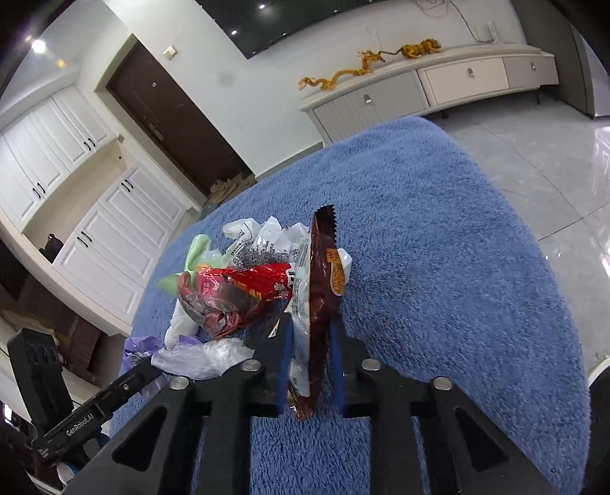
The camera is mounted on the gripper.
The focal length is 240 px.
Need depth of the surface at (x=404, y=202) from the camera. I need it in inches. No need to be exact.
~7in
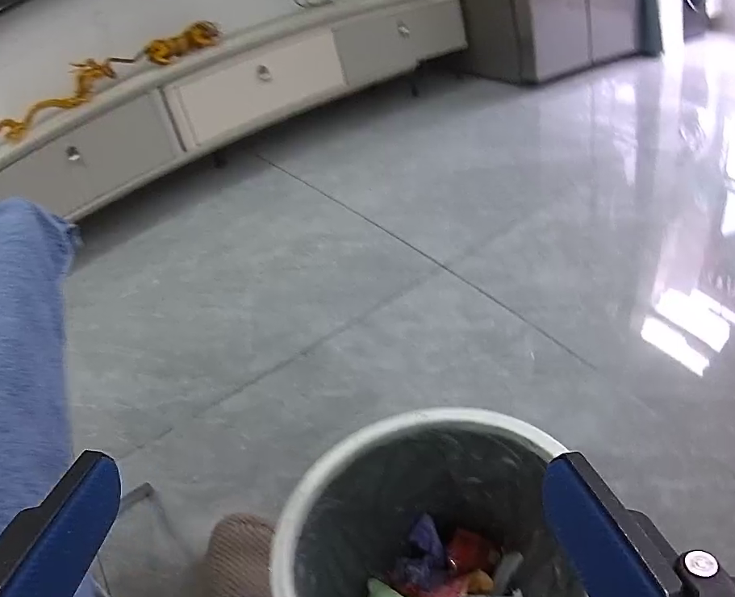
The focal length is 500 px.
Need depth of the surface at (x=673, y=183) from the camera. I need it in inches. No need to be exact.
~43in
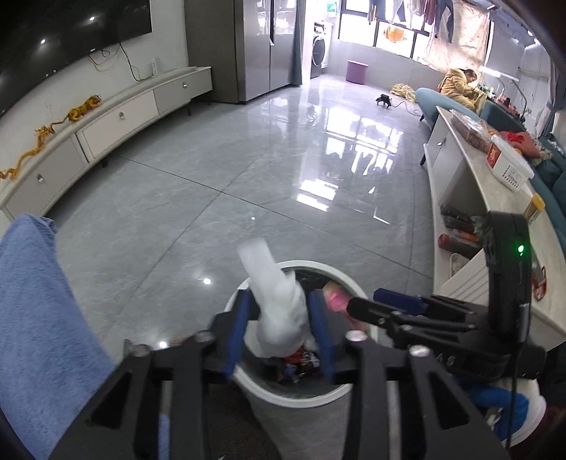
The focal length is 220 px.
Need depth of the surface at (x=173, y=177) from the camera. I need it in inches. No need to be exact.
~37in
